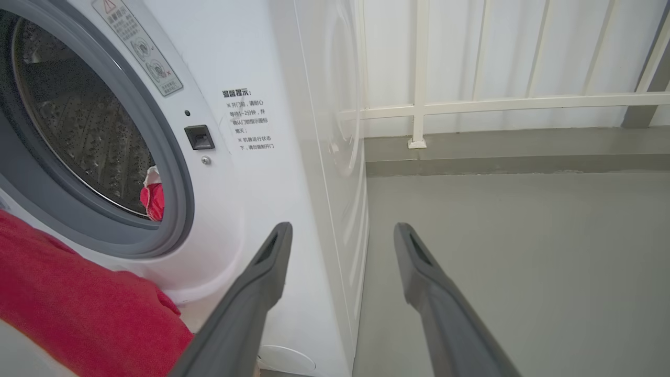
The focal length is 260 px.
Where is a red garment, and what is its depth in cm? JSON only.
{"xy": [152, 198], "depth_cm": 40.5}
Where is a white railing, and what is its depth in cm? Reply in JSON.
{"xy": [543, 102], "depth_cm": 97.4}
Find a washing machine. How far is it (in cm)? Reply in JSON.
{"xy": [203, 88], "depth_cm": 18.9}
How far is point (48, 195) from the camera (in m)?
0.373
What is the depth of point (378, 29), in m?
1.003
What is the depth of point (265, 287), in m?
0.077
